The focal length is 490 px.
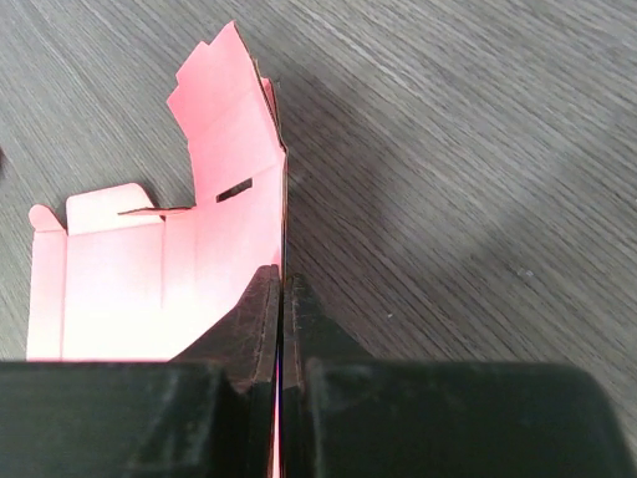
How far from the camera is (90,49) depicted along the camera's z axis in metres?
0.26

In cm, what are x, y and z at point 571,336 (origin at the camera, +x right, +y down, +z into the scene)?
(7.5, 2.9, 15.0)

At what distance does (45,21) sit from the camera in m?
0.28

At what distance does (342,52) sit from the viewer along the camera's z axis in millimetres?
183

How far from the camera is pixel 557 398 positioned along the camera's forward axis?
3.5 centimetres

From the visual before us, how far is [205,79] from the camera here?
184 millimetres

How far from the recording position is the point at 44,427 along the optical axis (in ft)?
0.10

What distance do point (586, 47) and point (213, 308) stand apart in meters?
0.16

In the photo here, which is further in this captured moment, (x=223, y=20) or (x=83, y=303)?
(x=83, y=303)

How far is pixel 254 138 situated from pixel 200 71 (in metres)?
0.04

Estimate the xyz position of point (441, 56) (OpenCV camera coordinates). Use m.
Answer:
(0.041, -0.062, 0.165)

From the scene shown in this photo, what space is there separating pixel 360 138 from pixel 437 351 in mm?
80

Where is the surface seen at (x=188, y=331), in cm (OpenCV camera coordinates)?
(-5.9, 4.2, 22.0)

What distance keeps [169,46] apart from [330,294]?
5.61 inches

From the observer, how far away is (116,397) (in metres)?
0.03

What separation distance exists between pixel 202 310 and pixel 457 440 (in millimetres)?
192

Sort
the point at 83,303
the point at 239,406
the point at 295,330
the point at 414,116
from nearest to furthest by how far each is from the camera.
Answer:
the point at 239,406 < the point at 295,330 < the point at 414,116 < the point at 83,303

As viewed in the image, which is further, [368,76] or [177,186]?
[177,186]

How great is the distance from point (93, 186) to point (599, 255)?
23.5 centimetres

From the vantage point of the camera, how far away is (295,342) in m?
0.09

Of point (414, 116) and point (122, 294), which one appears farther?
point (122, 294)

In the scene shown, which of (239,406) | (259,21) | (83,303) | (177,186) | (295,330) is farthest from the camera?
(83,303)

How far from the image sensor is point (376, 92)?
0.18 metres
